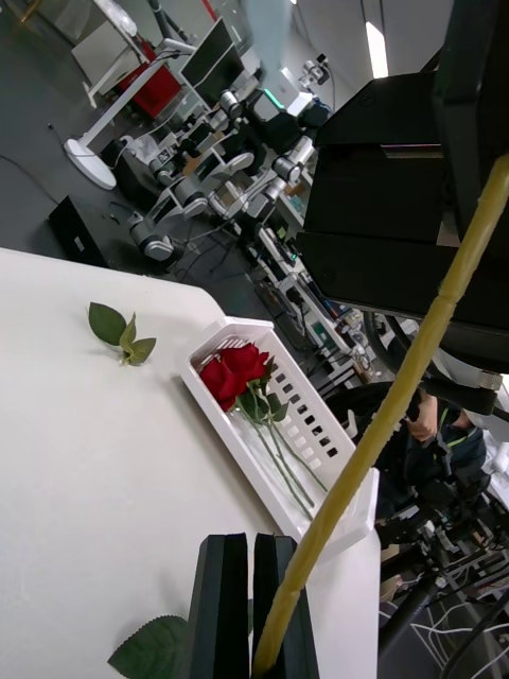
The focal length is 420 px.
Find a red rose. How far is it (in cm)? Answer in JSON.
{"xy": [249, 362], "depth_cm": 66.4}
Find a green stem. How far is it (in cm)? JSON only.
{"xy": [239, 404], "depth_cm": 67.5}
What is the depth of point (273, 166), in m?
2.082
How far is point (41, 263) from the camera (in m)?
0.551
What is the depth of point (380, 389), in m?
1.880
